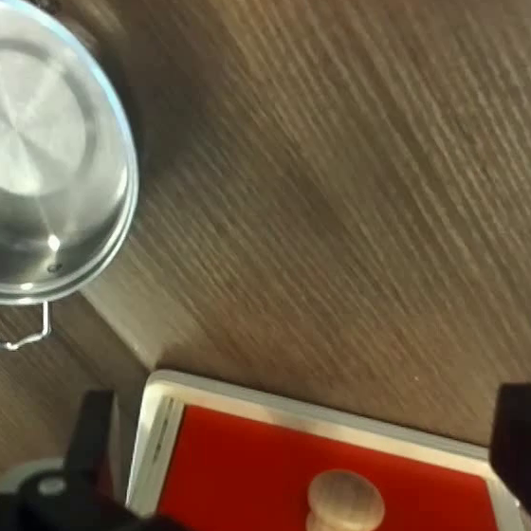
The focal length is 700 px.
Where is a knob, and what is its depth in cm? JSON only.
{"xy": [345, 518], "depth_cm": 21.3}
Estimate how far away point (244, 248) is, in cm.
24.1
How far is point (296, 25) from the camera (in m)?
0.20
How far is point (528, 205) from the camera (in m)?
0.21
